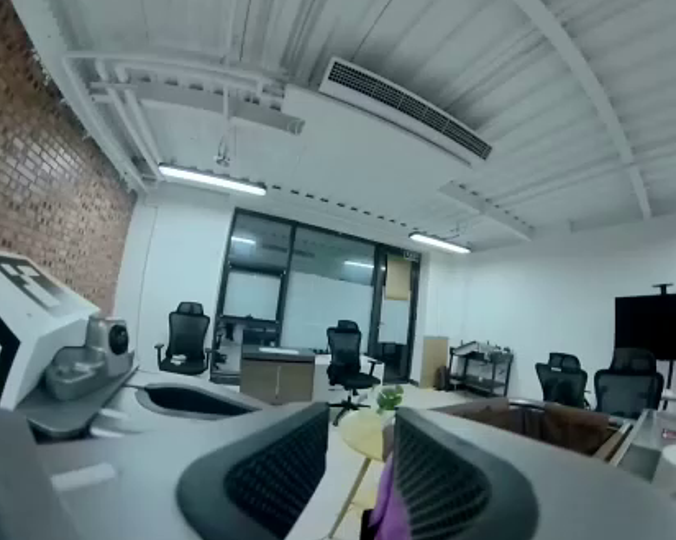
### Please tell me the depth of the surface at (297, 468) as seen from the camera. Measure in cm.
Roughly 7.1 cm from the viewpoint.

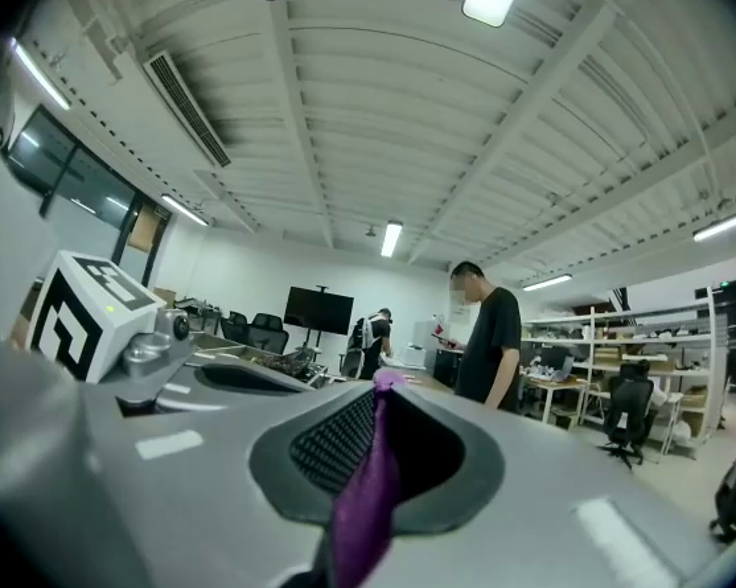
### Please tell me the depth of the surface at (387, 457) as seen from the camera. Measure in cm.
Roughly 9.9 cm from the viewpoint.

